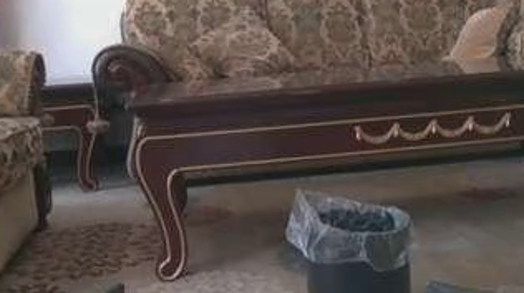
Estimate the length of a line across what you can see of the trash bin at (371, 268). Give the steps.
Real span ≈ 20.0 cm
Opposite edges: (307, 271), (408, 267)
Span in the image = √((408 - 307)² + (271 - 267)²) = 101 px
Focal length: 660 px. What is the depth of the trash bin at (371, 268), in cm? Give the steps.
Depth = focal length × real span / span in the image = 660 × 20.0 / 101 = 130.7 cm
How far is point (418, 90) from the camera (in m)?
1.813
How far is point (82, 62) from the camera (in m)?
3.665
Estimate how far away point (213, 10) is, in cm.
347.6
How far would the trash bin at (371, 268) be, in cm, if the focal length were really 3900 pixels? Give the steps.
Depth = focal length × real span / span in the image = 3900 × 20.0 / 101 = 772.3 cm
